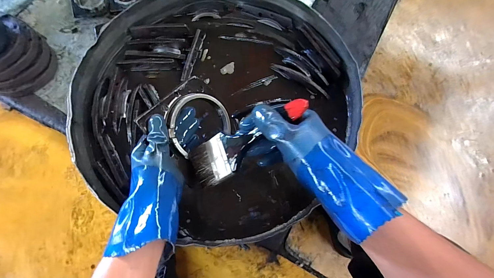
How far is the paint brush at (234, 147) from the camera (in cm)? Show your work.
Edge pixels: (195, 173), (308, 101)
Actual size across the view ≈ 19.5 cm
Size in pixels = √((308 − 195)² + (173 − 101)²) = 134 px
Focal length ≈ 230 px
Distance = focal length × actual size / size in pixels = 230 × 19.5 / 134 = 33.5 cm
